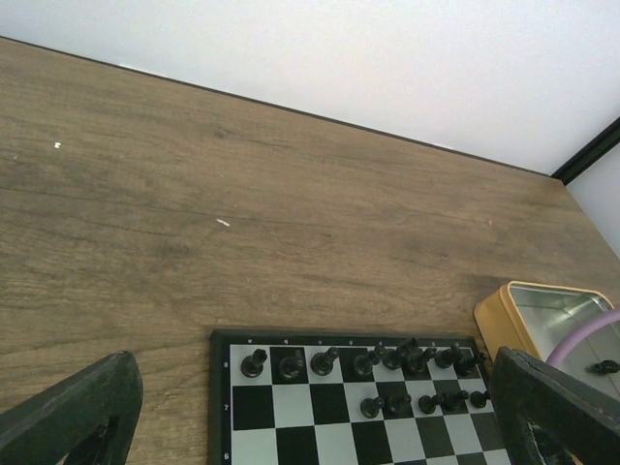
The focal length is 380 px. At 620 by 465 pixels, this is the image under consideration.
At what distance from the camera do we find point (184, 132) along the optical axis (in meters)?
0.463

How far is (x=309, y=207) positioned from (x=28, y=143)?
29.7 cm

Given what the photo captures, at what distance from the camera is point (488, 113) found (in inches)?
26.99

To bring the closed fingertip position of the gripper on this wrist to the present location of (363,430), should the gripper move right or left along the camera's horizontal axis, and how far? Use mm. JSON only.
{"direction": "right", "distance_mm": 40}

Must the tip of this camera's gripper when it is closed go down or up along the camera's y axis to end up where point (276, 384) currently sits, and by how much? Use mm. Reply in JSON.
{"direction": "down", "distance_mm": 83}

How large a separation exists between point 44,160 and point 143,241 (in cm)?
13.1

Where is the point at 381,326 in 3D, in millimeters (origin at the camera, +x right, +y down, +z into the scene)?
(70, 95, 395)

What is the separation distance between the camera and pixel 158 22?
18.88 inches

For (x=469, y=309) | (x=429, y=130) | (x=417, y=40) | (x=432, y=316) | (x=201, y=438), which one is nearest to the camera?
(x=201, y=438)

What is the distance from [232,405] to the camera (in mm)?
279

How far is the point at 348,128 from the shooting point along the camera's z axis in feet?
2.005

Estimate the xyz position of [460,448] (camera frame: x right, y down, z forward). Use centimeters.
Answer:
(12.7, 18.4, 32.6)

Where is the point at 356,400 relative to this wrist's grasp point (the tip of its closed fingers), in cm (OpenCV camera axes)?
(3.5, 10.4, 22.2)

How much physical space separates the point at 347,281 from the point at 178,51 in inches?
15.14

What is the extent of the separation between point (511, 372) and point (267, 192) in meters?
0.391

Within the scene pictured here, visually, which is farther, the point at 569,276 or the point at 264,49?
the point at 569,276

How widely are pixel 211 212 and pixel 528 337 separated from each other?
355 mm

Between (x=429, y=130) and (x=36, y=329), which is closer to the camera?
(x=36, y=329)

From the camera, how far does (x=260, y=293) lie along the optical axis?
0.365 meters

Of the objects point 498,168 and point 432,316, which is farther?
point 498,168

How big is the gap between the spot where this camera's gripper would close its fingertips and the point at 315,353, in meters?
0.244

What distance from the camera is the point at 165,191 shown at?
396 millimetres

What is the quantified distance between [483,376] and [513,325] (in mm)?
65

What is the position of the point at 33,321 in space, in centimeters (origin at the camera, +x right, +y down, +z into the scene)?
(-20.7, 6.3, 27.6)

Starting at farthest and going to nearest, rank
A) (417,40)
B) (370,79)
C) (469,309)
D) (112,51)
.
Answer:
(370,79), (417,40), (112,51), (469,309)

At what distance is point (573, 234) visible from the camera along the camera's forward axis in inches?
26.90

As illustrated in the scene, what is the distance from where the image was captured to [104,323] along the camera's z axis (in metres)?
0.295
